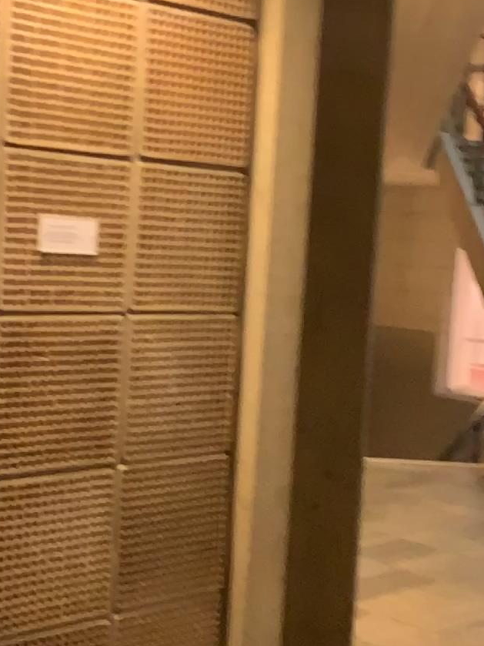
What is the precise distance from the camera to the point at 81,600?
1996 millimetres

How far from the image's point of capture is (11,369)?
1.86 m

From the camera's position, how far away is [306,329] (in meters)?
3.26

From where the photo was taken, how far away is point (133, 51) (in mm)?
1963

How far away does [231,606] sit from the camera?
2213 millimetres

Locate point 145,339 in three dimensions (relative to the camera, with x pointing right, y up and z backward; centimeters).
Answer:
(-16, -3, -204)

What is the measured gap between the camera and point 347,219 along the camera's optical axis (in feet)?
11.1

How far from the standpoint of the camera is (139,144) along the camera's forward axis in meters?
1.99

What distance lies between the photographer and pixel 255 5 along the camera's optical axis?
2134 mm

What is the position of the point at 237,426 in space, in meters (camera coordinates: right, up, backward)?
(-0.01, -0.19, -2.19)

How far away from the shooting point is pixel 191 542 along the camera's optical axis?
2153mm
